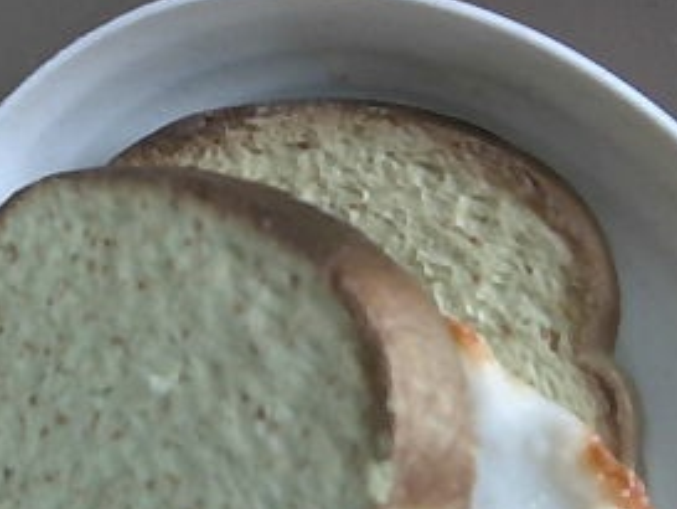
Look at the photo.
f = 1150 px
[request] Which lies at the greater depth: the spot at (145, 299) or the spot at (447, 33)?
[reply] The spot at (447, 33).
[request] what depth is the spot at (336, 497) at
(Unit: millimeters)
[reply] Roughly 134 millimetres.
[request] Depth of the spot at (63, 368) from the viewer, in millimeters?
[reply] Roughly 159 millimetres.
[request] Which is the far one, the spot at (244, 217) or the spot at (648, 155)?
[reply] The spot at (648, 155).
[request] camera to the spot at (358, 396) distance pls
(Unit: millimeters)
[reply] Roughly 132 millimetres.
